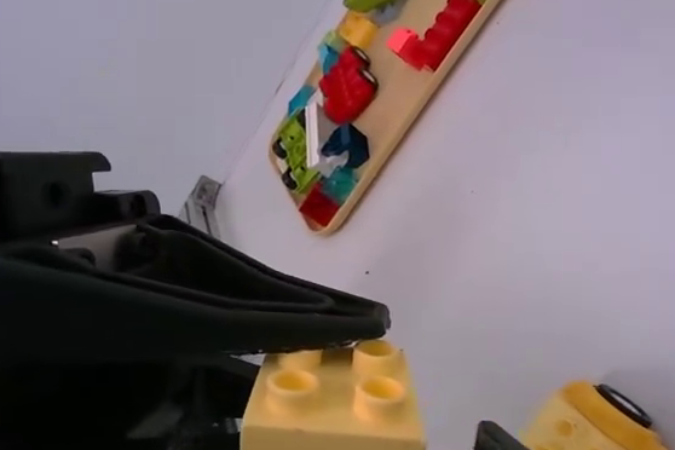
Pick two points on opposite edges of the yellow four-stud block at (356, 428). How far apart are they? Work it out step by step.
True span ≈ 3.2 cm
Opposite edges: (242, 422), (423, 433)
Span in pixels = √((423 - 242)² + (433 - 422)²) = 181 px
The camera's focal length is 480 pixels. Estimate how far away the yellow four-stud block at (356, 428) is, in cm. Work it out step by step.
Distance from the camera = focal length · true span / span in pixels = 480 · 3.2 / 181 = 8.5 cm
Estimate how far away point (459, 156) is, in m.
0.379
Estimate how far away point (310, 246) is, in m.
0.516
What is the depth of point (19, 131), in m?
0.692
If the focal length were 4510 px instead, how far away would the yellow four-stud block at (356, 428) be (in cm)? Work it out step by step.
Distance from the camera = focal length · true span / span in pixels = 4510 · 3.2 / 181 = 79.7 cm
